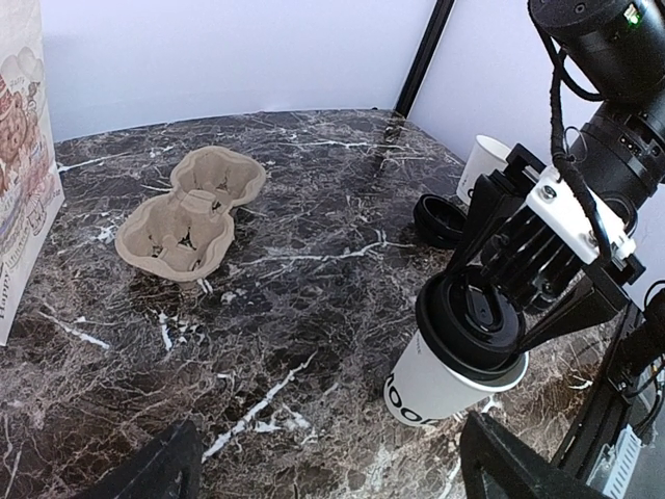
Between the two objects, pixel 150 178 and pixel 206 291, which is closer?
pixel 206 291

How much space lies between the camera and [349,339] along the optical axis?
335 mm

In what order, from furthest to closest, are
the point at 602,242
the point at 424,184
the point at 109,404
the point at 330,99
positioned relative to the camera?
the point at 330,99, the point at 424,184, the point at 109,404, the point at 602,242

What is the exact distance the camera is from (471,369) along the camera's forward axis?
199 mm

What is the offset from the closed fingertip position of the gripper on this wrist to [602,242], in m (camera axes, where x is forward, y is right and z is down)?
(0.009, 0.098, -0.057)

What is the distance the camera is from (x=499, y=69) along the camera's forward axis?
0.67m

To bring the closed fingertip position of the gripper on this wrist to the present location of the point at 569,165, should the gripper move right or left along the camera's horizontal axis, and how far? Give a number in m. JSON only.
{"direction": "right", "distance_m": 0.094}

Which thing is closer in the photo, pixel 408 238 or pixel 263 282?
pixel 263 282

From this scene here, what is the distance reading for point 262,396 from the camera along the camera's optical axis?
0.892ft

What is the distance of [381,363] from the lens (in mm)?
323

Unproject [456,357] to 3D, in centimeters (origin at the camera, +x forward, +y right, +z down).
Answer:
(20.4, 8.2, 6.5)

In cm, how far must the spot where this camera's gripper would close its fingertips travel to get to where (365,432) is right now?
20.5

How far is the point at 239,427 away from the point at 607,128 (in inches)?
12.45

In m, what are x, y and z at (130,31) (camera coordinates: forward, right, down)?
(0.417, -0.295, -0.334)

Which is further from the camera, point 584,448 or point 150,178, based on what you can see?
point 150,178

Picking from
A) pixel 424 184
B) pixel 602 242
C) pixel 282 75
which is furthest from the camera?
pixel 282 75

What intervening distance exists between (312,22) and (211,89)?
0.24 metres

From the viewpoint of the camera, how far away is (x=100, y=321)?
273 millimetres

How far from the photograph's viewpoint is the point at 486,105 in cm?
72.8

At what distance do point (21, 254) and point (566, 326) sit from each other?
1.448 feet

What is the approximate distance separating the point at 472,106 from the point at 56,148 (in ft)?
2.81

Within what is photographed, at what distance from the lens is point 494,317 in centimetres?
21.9

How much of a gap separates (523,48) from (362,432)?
79.7cm

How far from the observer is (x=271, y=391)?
277 mm

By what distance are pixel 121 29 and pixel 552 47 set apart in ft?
1.81

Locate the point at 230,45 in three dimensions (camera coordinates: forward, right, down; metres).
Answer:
(0.537, -0.163, -0.359)

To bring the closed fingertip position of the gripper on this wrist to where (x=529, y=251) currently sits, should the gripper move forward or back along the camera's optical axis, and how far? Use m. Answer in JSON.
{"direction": "forward", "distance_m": 0.019}
